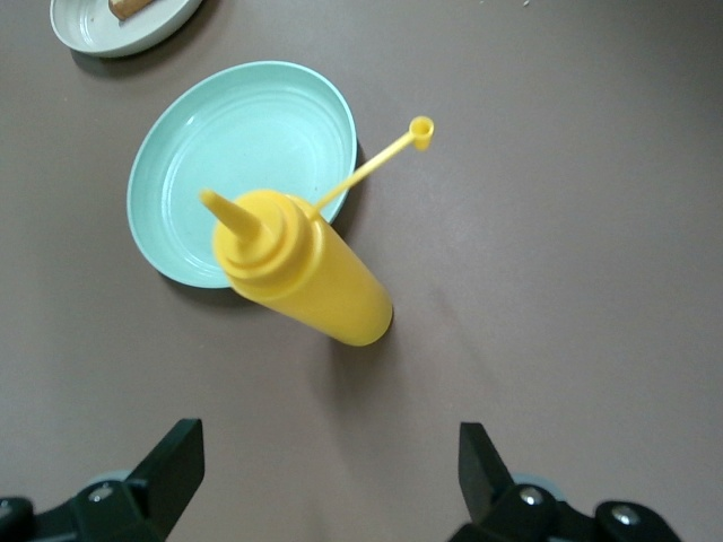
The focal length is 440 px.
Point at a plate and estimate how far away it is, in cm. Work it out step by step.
Location: (262, 124)
Endpoints: (140, 249), (326, 79)
Apparent size = sqrt((326 - 140)**2 + (249 - 79)**2) = 252 px
Real size ~ 19.7 cm
Distance = focal length * real size / apparent size = 440 * 19.7 / 252 = 34.4 cm
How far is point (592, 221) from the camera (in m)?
0.285
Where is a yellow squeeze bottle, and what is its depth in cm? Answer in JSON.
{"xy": [282, 256], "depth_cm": 16.5}
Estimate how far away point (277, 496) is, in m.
0.282
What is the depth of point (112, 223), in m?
0.392
